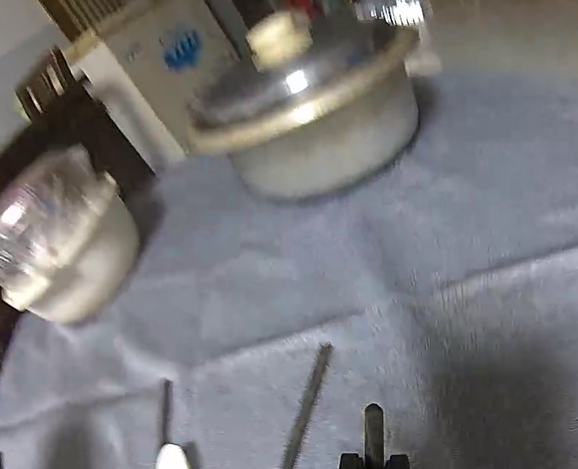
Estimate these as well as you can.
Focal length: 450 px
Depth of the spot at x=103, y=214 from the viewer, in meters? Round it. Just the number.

0.44

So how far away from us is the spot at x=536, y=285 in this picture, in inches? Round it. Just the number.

9

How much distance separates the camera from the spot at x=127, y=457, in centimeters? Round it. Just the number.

29

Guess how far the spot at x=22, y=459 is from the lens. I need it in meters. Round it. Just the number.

0.36

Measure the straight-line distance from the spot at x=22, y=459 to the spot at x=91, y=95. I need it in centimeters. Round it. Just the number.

74

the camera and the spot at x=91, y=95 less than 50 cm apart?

nope

